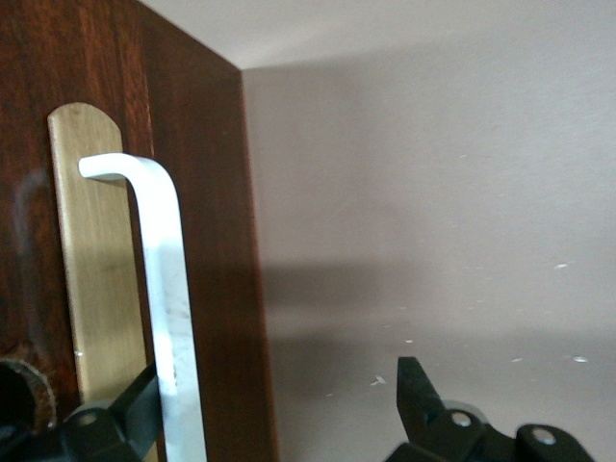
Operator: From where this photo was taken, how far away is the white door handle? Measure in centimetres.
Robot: 13.0
